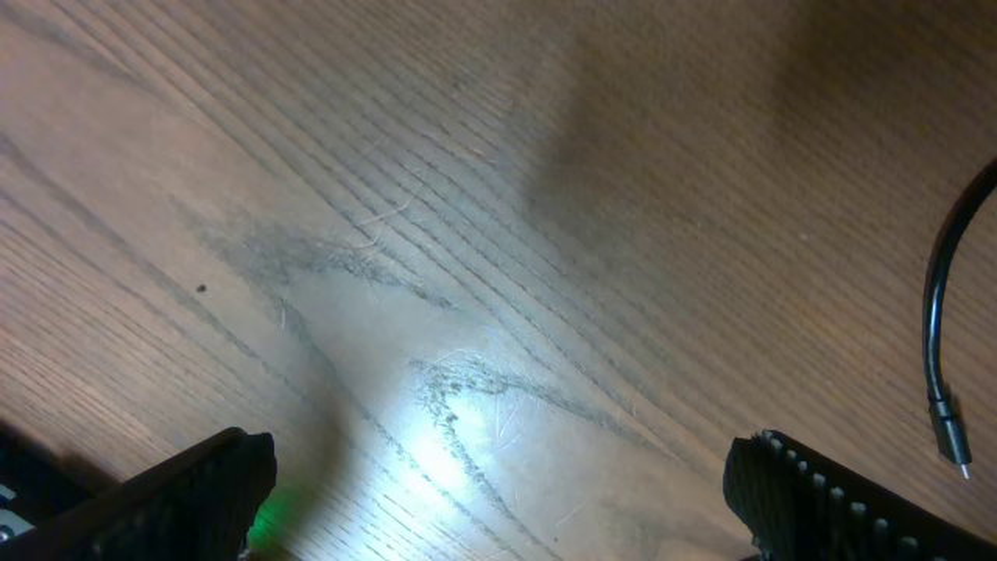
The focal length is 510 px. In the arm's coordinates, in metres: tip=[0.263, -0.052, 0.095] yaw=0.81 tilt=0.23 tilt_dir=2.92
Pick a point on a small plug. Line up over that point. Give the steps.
Small plug: pixel (946, 419)
Spot straight below the gripper: (531, 297)
Error right in the image ≈ 0.157 m
Error up in the image ≈ -0.039 m
Image right, in the arm's axes = (cos(yaw), sin(yaw)) = (cos(0.81), sin(0.81)) = (0.689, 0.724)
Image up, in the arm's axes = (-sin(yaw), cos(yaw)) = (-0.724, 0.689)
Move = error right · image right + error up · image up = 0.157 · (0.689, 0.724) + (-0.039) · (-0.724, 0.689) = (0.136, 0.087) m
New position = tip + move = (0.263, -0.052) + (0.136, 0.087) = (0.399, 0.035) m
Distance to move = √(0.136² + 0.087²) = 0.161 m
Lined up already (within 0.02 m)? 0.161 ≥ 0.02, so no
